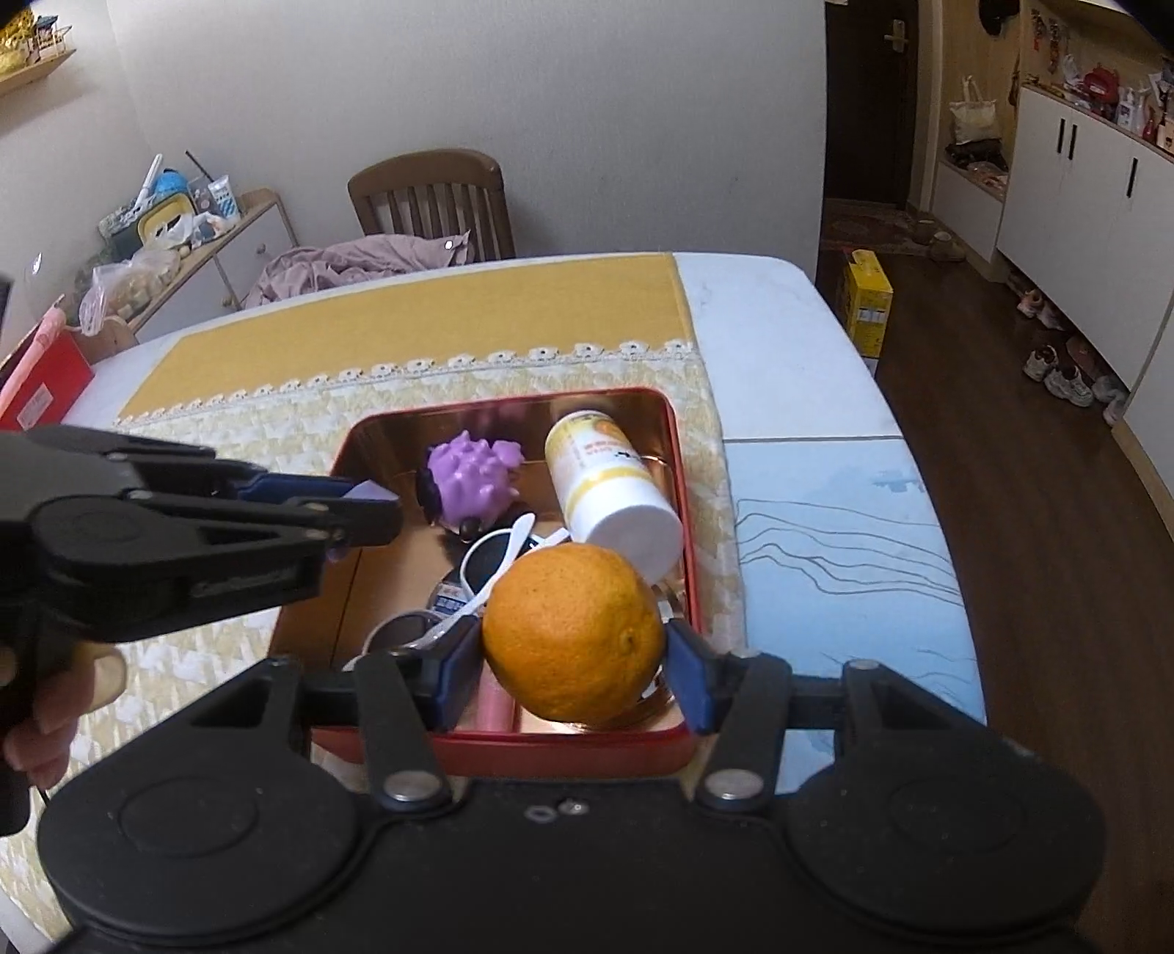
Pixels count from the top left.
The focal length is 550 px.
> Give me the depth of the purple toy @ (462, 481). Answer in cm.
About 27.4 cm
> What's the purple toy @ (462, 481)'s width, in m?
About 0.056 m
